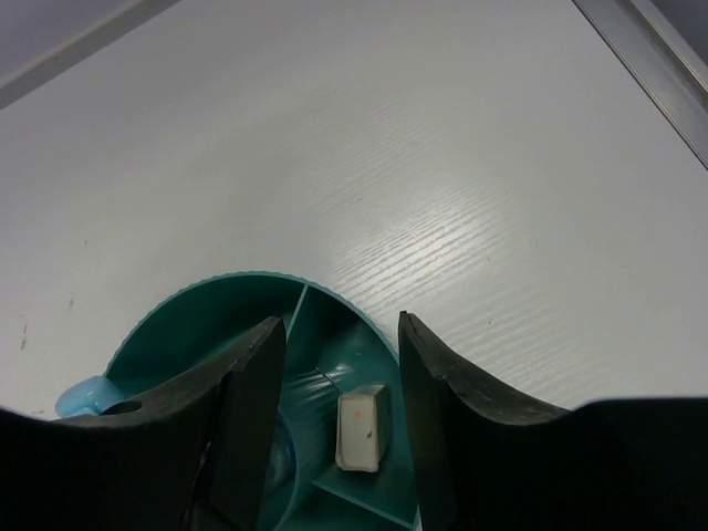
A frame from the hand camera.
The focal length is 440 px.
**Question:** the metal rail near (x=647, y=66) or the pale eraser near (x=362, y=427) nearer to camera
**Answer:** pale eraser

**Question:** Of point (x=453, y=364) and point (x=601, y=37), which is a longer way from the camera?
**Answer:** point (x=601, y=37)

**Question:** How far off is point (x=241, y=222) from whoever took this picture (millimeters)? Leave out the unit.
**Answer:** 299

**Question:** I need to know: is point (x=445, y=372) nearer the camera than point (x=540, y=250) is?
**Answer:** yes

